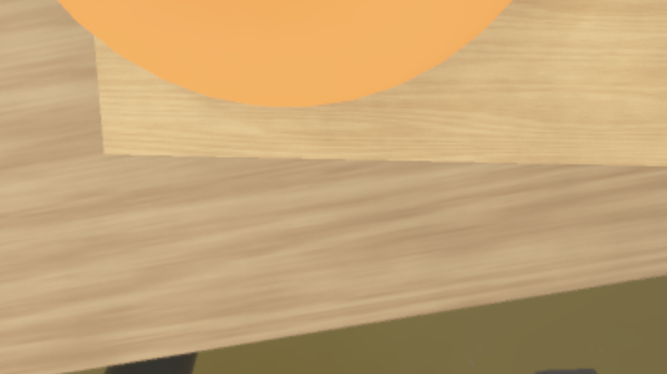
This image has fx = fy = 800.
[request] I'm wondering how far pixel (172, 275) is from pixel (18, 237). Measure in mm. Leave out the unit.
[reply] 82
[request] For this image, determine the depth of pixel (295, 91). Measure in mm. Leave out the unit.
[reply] 382
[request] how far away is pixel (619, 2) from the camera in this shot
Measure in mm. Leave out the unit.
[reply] 383
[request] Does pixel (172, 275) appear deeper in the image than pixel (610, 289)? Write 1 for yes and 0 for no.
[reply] 0
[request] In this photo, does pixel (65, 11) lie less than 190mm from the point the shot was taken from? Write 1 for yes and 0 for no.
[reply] 0
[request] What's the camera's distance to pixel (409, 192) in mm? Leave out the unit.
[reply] 418
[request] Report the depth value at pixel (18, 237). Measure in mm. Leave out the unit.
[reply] 426
